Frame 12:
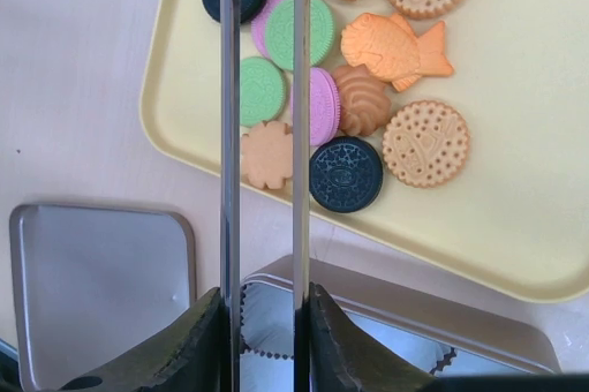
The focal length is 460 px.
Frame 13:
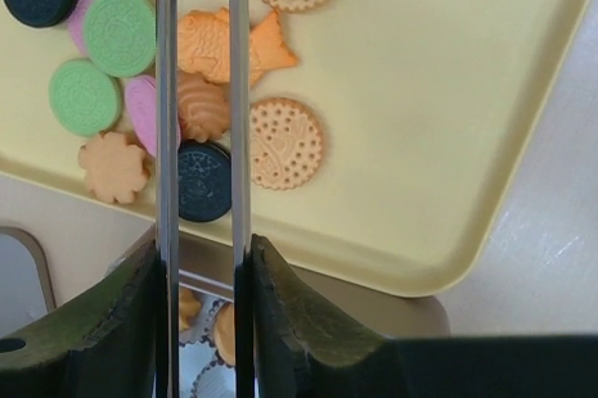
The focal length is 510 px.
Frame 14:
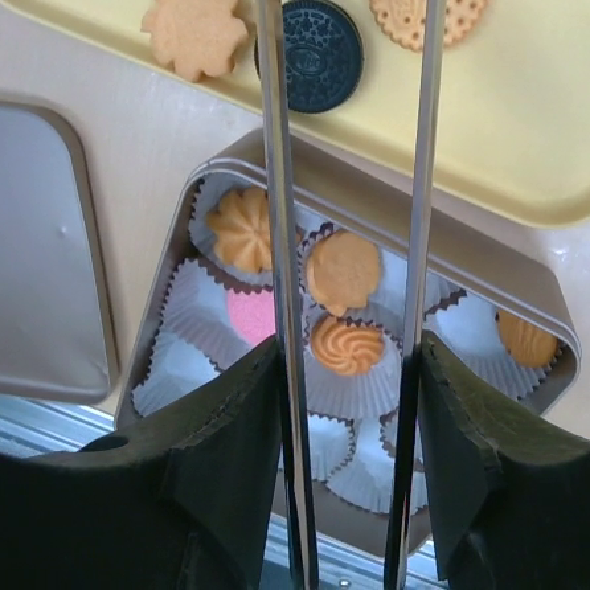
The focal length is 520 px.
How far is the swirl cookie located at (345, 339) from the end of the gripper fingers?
about 136mm
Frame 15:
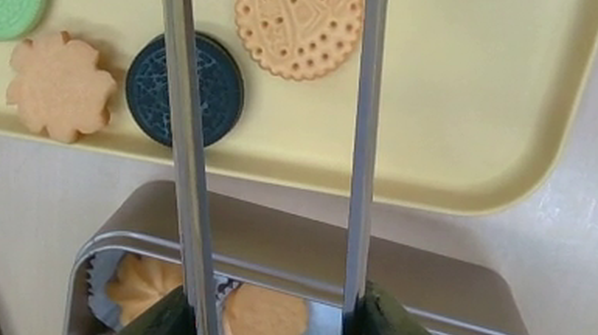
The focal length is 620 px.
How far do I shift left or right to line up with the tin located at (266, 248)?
left by 7mm
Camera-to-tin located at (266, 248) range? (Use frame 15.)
about 239mm
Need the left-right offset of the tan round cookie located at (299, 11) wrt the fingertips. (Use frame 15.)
right by 6mm
